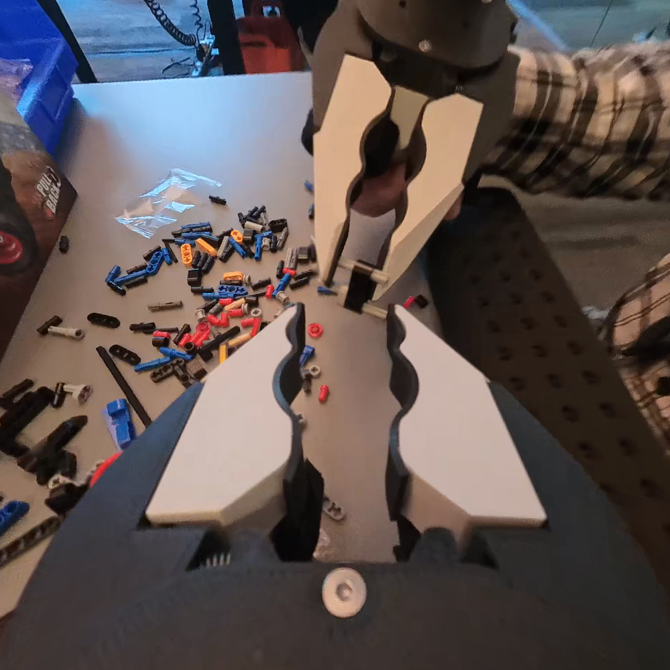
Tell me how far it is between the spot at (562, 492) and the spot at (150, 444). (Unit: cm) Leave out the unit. 8.3
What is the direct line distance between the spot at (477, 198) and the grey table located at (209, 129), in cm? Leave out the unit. 30.6
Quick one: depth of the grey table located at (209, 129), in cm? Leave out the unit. 41.3
